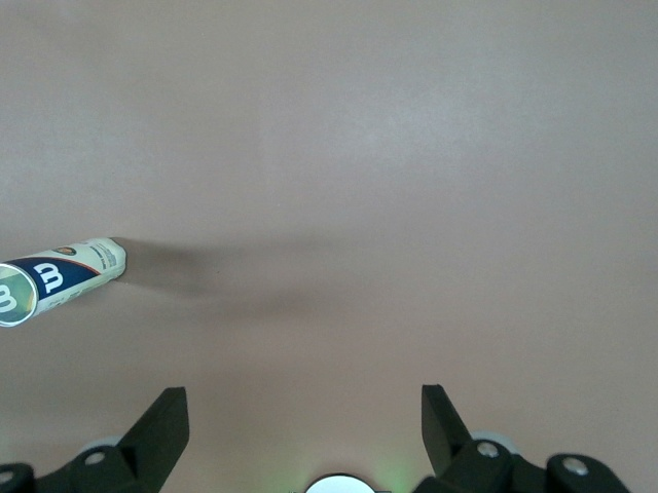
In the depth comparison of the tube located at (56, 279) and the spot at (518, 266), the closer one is the tube located at (56, 279).
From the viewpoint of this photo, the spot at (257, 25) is 587 mm away.
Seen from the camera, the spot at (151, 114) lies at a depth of 616 mm.
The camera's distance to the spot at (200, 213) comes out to 640 mm.
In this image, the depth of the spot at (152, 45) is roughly 598 mm.
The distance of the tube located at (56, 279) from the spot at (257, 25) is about 449 mm.
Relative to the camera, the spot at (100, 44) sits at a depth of 600 mm.
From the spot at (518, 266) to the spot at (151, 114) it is 628 mm.
